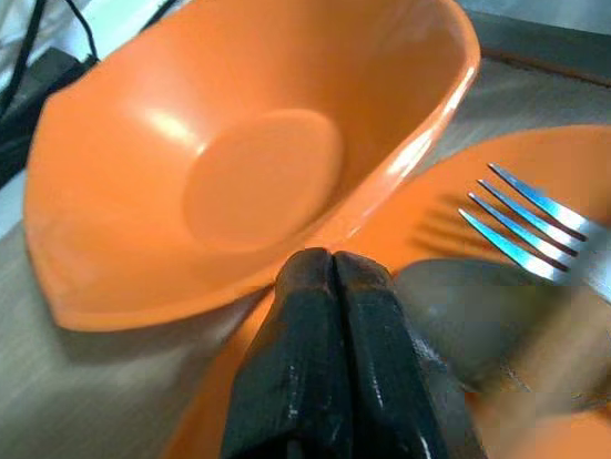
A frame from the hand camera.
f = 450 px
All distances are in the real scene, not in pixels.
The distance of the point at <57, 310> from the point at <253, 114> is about 5.6 inches.
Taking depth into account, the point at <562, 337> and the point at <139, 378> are 6.0 inches apart.
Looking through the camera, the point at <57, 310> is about 5.5 inches away.
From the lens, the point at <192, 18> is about 9.2 inches away.
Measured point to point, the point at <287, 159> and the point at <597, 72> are 5.2 inches apart.
